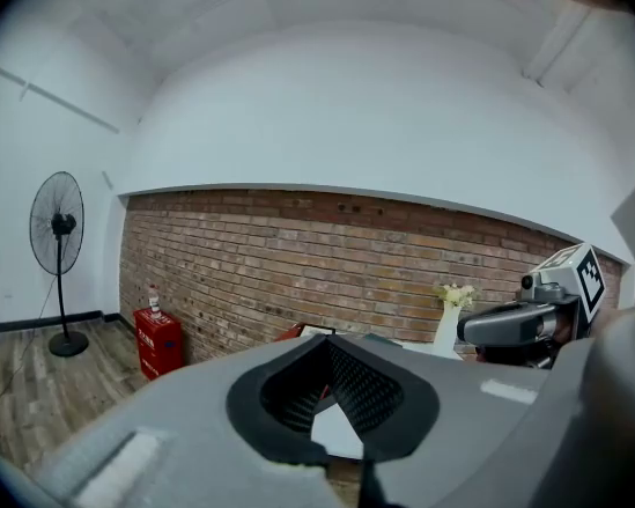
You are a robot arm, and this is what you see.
The spot at pixel x=392, y=132 is how far from the spot at pixel x=381, y=251? Measure in centimetres.
58.2

The spot at pixel x=194, y=208 is how far from the spot at pixel x=257, y=194? Measure in centimetres.
53.7

The spot at pixel x=357, y=124 is how far from the spot at pixel x=434, y=108? Measure in centimetres.
43.4

Compare the spot at pixel x=194, y=208 with the spot at pixel x=392, y=132: which one is closer to the camera?
spot at pixel x=392, y=132

For this image, is the spot at pixel x=381, y=251 less than 100 cm away from the camera?
Yep.

How much further away from here is the spot at pixel x=257, y=194 than the spot at pixel x=355, y=248? Measure in centimetres.
13.0

If I'm looking through this camera, how far away is the spot at pixel x=434, y=108? Measure in centimetres.
63.9

Is the spot at pixel x=357, y=124 more than 34 cm from where the picture was taken?
Yep.

